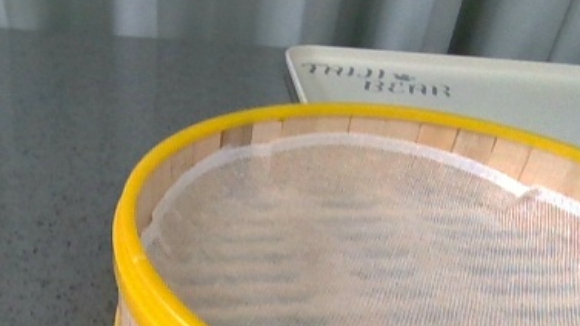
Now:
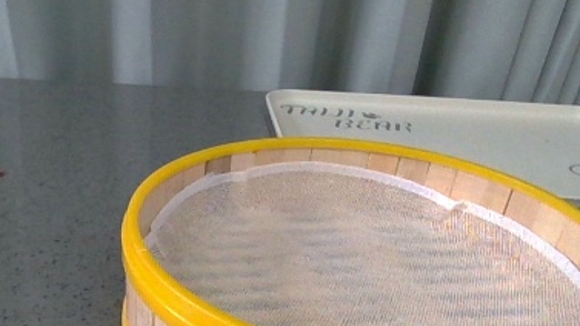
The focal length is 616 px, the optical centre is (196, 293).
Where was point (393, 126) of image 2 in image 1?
[429, 90]
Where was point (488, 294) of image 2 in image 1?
[574, 308]
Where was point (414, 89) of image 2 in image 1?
[451, 46]
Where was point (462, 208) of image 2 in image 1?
[534, 195]
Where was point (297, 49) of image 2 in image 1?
[321, 0]
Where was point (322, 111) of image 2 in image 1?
[348, 71]
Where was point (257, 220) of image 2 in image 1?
[283, 205]
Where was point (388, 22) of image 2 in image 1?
out of view
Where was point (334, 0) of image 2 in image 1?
out of view
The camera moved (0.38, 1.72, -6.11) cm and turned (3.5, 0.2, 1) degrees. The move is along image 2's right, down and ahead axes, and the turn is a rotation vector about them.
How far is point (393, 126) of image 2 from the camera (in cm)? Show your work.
Same point in image 1: (429, 90)
Lens distortion: small
With the camera's turn undone = (429, 90) rotated by (-3.5, -0.2, -1) degrees = (419, 127)
Shift in x = 419 - 393 = 26 px
Pixels from centre = 419 - 196 = 223 px
Depth = (focal length × move right - pixels from centre × move ahead) / shift = (616 × 0.38 - 223 × (-6.11)) / 26 = (234.08 - (-1362.53)) / 26 = 1596.61 / 26 = 61.4 cm
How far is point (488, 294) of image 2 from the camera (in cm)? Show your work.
Same point in image 1: (574, 308)
Lens distortion: small
With the camera's turn undone = (574, 308) rotated by (-3.5, -0.2, -1) degrees = (573, 339)
Shift in x = 573 - 488 = 85 px
Pixels from centre = 573 - 196 = 377 px
Depth = (focal length × move right - pixels from centre × move ahead) / shift = (616 × 0.38 - 377 × (-6.11)) / 85 = (234.08 - (-2303.47)) / 85 = 2537.55 / 85 = 29.9 cm
